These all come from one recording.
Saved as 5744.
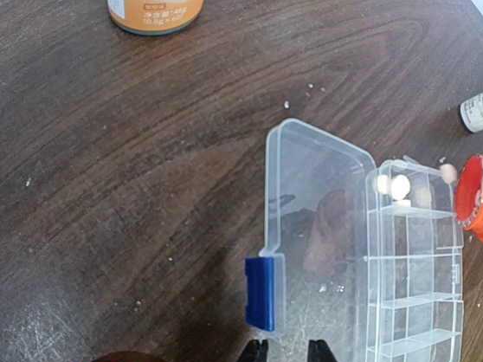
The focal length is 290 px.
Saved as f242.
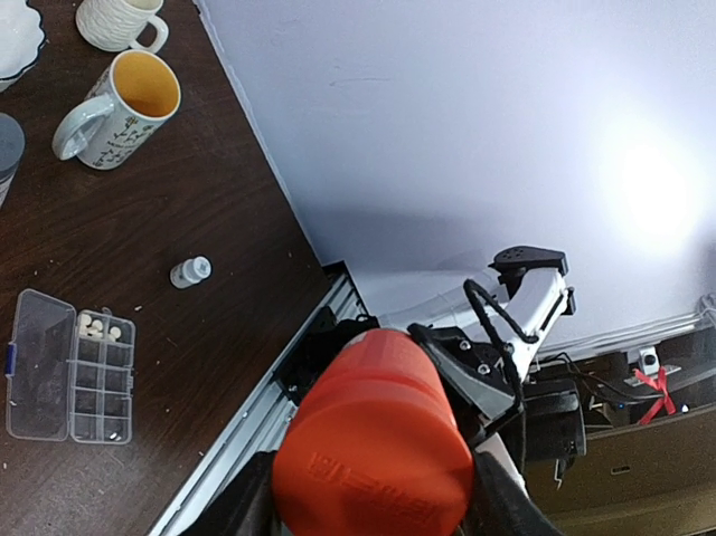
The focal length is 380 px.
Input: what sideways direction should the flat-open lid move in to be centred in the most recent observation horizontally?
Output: right
